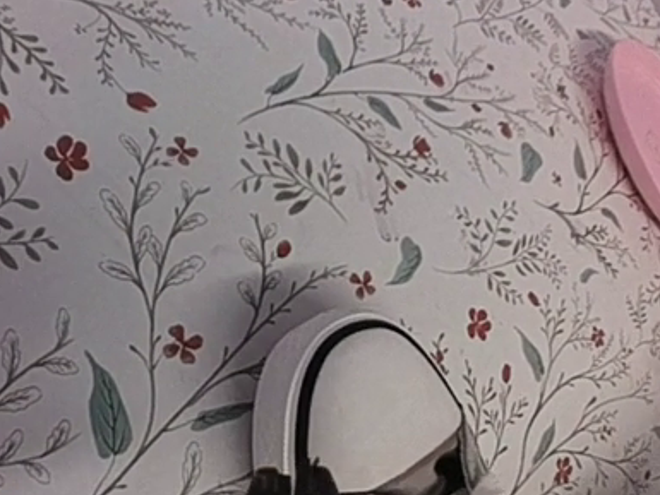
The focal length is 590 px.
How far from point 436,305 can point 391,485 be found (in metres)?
0.108

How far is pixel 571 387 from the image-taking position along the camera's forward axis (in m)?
0.300

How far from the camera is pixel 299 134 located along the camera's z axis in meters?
0.254

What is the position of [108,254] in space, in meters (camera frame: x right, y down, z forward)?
(-0.077, 0.003, 0.193)

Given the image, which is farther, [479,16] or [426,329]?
[479,16]

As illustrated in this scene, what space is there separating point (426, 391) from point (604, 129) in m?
0.316

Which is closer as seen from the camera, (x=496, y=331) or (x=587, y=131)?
(x=496, y=331)

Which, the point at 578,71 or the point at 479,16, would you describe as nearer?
the point at 479,16

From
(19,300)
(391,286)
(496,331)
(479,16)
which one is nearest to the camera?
(19,300)

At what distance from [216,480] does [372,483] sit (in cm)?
5.5

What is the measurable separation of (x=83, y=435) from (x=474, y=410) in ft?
0.555

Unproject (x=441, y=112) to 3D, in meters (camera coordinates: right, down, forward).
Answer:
(0.062, -0.073, 0.311)

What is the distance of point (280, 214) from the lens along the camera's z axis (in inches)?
9.28

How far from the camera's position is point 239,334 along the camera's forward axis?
0.210 m

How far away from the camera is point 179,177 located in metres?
0.217

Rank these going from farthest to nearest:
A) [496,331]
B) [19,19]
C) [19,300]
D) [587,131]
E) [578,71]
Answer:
[578,71] → [587,131] → [496,331] → [19,19] → [19,300]

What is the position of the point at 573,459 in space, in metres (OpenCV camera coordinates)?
(0.131, 0.116, 0.284)

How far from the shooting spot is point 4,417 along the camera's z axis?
15.8cm

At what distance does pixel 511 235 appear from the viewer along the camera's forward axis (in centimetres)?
30.9

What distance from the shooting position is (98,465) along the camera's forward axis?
0.556ft

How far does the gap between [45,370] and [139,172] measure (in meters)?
0.081

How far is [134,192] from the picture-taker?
205 millimetres

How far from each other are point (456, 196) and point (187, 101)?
0.474ft
